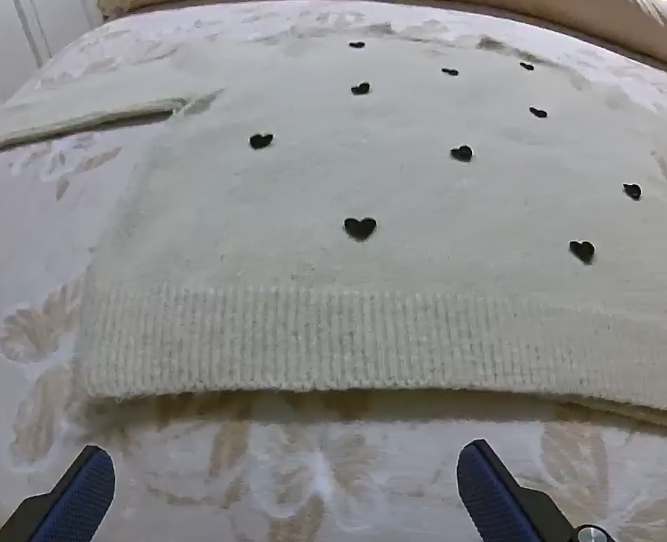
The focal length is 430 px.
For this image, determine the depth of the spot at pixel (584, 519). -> 166 mm
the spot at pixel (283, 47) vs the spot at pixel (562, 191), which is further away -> the spot at pixel (283, 47)
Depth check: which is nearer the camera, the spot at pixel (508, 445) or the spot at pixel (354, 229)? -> the spot at pixel (508, 445)
